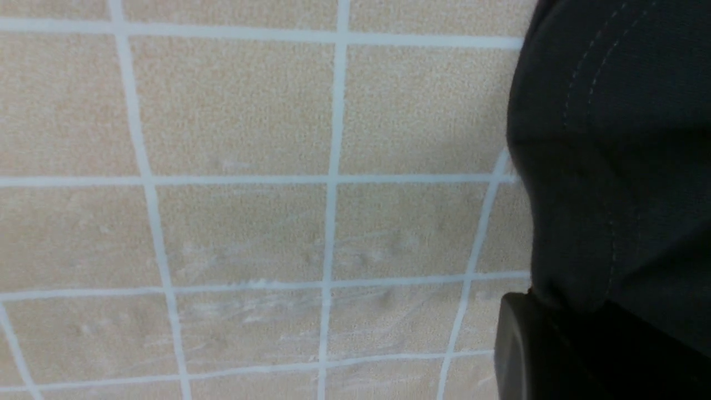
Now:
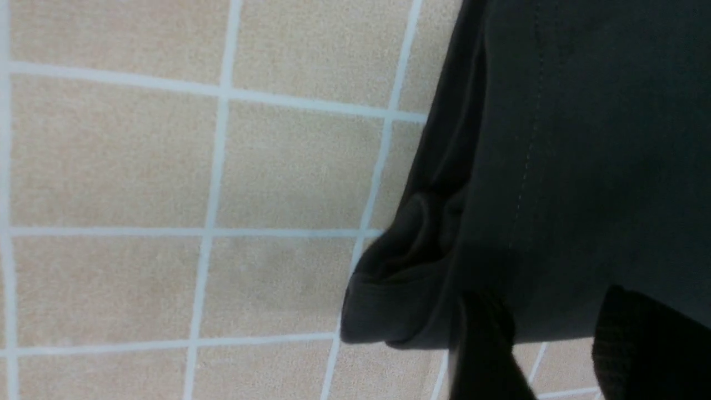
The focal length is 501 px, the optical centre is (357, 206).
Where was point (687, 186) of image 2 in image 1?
out of view
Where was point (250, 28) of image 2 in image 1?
out of view
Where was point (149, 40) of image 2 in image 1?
out of view
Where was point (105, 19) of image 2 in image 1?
out of view
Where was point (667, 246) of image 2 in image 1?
out of view
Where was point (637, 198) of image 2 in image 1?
out of view
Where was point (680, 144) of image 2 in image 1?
out of view
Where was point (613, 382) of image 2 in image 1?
on the gripper
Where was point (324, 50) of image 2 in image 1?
out of view
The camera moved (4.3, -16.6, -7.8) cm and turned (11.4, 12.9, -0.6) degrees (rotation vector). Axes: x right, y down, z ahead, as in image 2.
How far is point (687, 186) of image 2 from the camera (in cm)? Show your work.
In image 1: out of view, so can't triangulate
Depth by eye ≈ 16.1 cm
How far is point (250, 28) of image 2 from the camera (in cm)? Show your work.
In image 1: out of view, so can't triangulate
Depth by eye ≈ 12.4 cm
